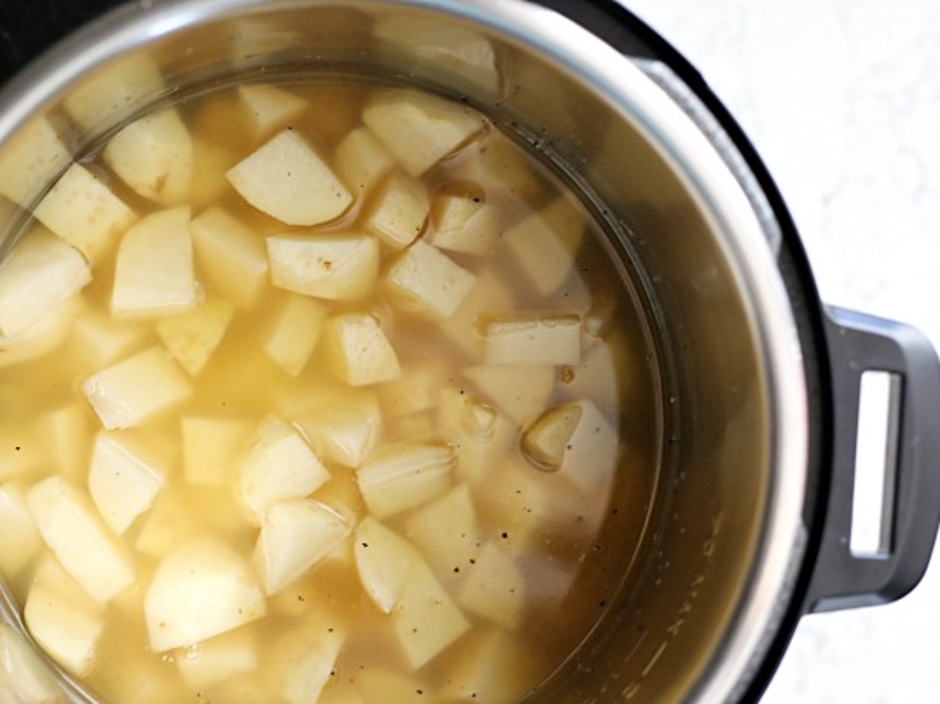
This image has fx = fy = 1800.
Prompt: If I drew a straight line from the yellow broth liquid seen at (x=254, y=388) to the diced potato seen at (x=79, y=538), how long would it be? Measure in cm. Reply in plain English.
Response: approx 7.1 centimetres

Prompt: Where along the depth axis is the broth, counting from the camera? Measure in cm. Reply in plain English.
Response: I'd say 55.6 centimetres.

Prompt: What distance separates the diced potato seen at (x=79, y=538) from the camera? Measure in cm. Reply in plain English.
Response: 54.8 centimetres, roughly.

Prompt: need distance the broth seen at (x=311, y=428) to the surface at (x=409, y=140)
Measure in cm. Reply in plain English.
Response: The distance is about 9.4 centimetres.

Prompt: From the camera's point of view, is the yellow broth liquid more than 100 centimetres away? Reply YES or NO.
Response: NO.

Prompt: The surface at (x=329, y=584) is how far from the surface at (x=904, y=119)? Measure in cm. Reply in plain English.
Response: roughly 24.8 centimetres

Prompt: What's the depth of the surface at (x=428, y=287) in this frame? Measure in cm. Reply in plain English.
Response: I'd say 55.6 centimetres.

